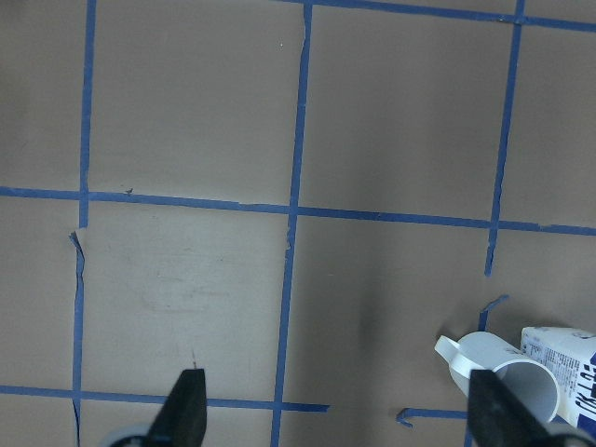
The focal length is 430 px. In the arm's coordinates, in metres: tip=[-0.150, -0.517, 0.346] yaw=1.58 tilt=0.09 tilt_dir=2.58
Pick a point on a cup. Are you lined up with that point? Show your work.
Cup: at (528, 379)
Where the gripper would land: (299, 262)
Offset right in the image ≈ 0.249 m
Offset up in the image ≈ -0.129 m
Image right, in the arm's axes = (cos(yaw), sin(yaw)) = (cos(1.58), sin(1.58)) = (-0.009, 1.000)
Image up, in the arm's axes = (-sin(yaw), cos(yaw)) = (-1.000, -0.009)
Move = offset right × image right + offset up × image up = 0.249 × (-0.009, 1.000) + (-0.129) × (-1.000, -0.009) = (0.127, 0.250) m
Goal = tip + move = (-0.150, -0.517) + (0.127, 0.250) = (-0.023, -0.267) m
Length of the move = √(0.127² + 0.250²) = 0.280 m
Lined up (within 0.02 m)? 0.280 ≥ 0.02, so no
